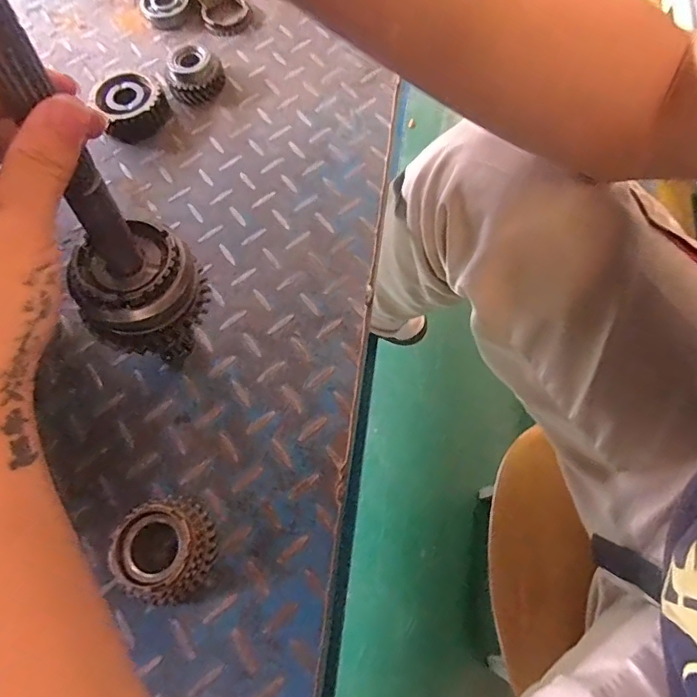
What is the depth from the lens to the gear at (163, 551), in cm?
31.3
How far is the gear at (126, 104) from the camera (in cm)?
47.8
